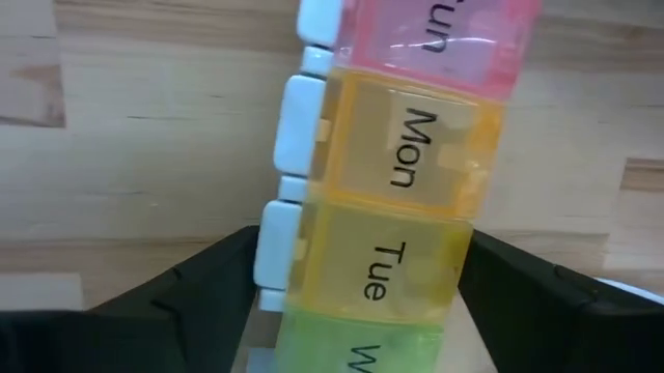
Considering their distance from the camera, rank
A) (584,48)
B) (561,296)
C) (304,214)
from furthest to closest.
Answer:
(584,48), (304,214), (561,296)

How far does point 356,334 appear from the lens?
0.095 meters

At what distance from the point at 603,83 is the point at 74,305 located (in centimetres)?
20.7

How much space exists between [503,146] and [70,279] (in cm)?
15.9

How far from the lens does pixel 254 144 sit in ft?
0.366

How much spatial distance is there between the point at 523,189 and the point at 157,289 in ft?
0.422

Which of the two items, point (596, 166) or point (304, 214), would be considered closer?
point (304, 214)

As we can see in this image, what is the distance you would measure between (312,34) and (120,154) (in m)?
0.072

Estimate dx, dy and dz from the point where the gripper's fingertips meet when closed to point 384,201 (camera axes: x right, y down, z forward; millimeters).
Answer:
(3, -15, -22)

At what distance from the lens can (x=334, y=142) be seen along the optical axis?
0.278 ft

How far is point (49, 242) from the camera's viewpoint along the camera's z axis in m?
0.108

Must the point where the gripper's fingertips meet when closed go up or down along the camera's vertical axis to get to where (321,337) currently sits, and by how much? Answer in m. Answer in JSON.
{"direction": "down", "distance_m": 0.024}

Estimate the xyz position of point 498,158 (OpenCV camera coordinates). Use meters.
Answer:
(0.063, -0.011, 0.127)

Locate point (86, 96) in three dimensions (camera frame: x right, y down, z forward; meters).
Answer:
(-0.074, -0.027, 0.101)

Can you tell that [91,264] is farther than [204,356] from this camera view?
Yes

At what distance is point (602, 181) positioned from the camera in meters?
0.136

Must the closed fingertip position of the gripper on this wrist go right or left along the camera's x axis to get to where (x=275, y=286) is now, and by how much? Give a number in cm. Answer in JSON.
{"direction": "left", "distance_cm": 2.5}

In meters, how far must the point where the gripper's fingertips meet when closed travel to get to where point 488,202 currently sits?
0.056

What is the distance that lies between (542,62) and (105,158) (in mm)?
152

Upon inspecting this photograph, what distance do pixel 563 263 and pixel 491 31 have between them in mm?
111

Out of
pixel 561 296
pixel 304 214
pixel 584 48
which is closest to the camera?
pixel 561 296

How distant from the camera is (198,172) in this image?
0.111 m

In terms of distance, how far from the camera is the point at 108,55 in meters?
0.099

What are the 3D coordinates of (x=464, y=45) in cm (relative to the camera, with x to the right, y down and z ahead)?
(3.2, -3.4, 8.0)

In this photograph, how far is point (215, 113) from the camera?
0.107m

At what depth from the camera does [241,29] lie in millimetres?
103

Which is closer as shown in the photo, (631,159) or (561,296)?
(561,296)
